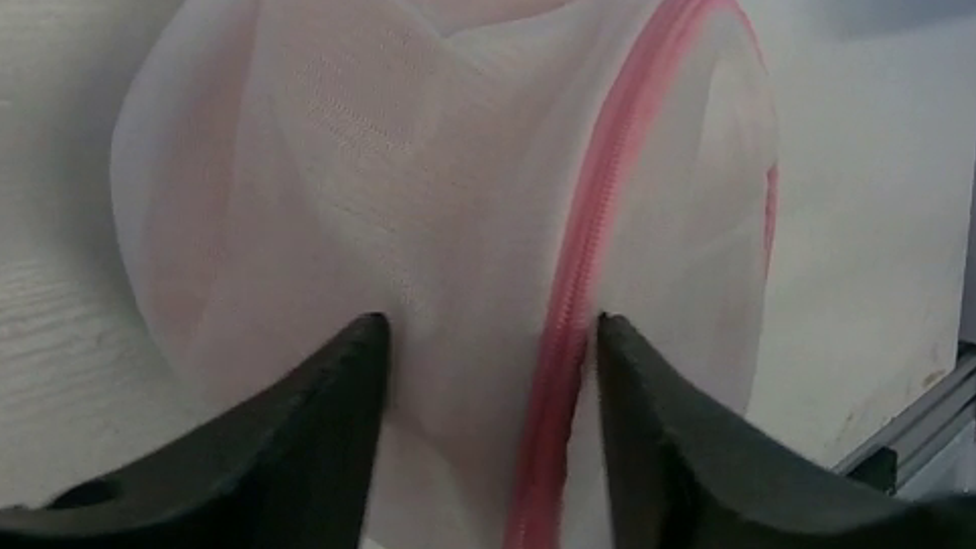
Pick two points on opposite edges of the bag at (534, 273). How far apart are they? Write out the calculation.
Physical span ≈ 17.6 cm
Edge pixels: (151, 55), (746, 394)
Span in pixels = √((746 − 151)² + (394 − 55)²) = 685 px
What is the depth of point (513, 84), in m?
0.147
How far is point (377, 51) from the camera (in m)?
0.158
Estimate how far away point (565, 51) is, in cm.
14.8
